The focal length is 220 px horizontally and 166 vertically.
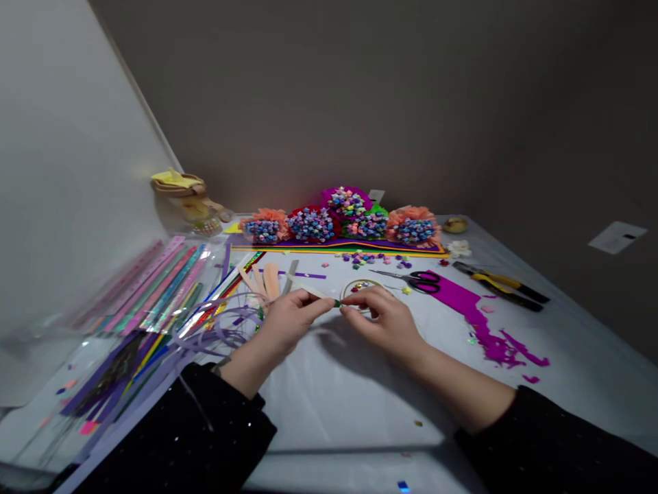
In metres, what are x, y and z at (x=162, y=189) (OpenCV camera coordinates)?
(-0.333, -0.152, 0.419)

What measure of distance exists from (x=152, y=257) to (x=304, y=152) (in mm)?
963

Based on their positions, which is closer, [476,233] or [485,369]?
[485,369]

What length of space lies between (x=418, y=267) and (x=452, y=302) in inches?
4.31

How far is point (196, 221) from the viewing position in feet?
1.642

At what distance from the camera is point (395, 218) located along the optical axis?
19.79 inches

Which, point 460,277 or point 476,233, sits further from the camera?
point 476,233

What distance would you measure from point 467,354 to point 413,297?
12.3 centimetres

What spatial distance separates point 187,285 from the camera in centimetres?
38.7

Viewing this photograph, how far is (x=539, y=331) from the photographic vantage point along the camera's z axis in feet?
1.135

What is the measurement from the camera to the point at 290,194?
3.815ft

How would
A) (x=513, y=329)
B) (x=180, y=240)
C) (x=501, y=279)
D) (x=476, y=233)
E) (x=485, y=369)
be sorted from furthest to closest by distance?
(x=476, y=233), (x=180, y=240), (x=501, y=279), (x=513, y=329), (x=485, y=369)

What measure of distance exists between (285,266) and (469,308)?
1.150 ft

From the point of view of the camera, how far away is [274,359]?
0.242m

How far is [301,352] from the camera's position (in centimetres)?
30.5

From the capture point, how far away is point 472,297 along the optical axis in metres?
0.396

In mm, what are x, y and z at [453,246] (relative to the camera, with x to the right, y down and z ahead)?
(281, -1, 497)

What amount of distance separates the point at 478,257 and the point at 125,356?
26.06 inches

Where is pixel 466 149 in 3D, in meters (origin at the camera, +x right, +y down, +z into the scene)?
(0.670, -0.631, 1.076)

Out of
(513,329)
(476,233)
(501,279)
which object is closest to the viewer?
(513,329)

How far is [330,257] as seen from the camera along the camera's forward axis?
0.476 meters

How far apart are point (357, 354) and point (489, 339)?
20.1cm

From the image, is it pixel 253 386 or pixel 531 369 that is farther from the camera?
pixel 531 369
